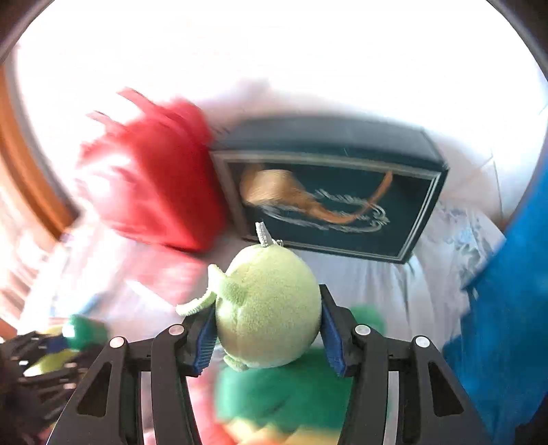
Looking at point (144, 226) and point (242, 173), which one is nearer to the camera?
point (242, 173)

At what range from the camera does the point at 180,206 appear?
0.261 meters

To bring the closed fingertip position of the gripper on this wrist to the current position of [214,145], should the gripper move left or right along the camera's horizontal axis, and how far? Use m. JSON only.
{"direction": "left", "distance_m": 0.069}

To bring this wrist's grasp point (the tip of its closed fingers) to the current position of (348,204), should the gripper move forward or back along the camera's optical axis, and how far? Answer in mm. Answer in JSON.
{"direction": "forward", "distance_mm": 106}

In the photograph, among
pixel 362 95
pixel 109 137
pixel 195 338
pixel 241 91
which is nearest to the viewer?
pixel 195 338

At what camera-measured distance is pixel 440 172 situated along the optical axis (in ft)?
0.501

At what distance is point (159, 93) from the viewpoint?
11.80 inches

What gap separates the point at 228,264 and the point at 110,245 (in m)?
0.326

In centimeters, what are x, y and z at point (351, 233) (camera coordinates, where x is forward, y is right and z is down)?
(26.4, 10.8, 0.0)

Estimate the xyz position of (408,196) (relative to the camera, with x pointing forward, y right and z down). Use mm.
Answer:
(194, 152, -41)

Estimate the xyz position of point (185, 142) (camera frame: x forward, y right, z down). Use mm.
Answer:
(231, -106, -114)

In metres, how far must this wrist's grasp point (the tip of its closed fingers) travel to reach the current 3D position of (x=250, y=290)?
0.045

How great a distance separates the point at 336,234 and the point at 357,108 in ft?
0.718

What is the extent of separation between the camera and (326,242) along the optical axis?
11.52 inches

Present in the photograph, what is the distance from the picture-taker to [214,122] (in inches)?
13.26

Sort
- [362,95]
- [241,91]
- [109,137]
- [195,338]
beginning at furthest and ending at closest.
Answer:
1. [241,91]
2. [362,95]
3. [109,137]
4. [195,338]

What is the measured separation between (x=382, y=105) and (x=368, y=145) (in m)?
0.181

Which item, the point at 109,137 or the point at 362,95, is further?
the point at 362,95

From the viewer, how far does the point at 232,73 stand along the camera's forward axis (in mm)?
271

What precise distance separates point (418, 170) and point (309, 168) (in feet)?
0.390

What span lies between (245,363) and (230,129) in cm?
26.0

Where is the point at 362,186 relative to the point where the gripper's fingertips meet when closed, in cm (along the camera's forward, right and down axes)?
(8.1, 10.0, -8.8)

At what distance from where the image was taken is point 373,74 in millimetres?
233

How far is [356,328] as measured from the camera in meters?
0.075

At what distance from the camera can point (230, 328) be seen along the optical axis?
84 mm

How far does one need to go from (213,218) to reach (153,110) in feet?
0.615

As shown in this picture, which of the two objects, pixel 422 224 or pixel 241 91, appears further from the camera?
pixel 241 91
